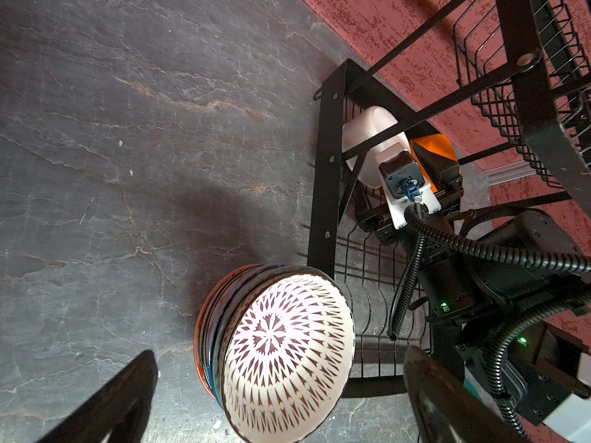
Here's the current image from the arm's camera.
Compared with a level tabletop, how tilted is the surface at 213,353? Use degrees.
Approx. 88 degrees.
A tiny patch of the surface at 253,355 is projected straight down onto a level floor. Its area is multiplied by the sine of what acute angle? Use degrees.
Approx. 82 degrees.
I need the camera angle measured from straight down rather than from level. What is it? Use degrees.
Approx. 37 degrees.
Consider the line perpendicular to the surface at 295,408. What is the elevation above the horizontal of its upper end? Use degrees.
Approx. 36 degrees.
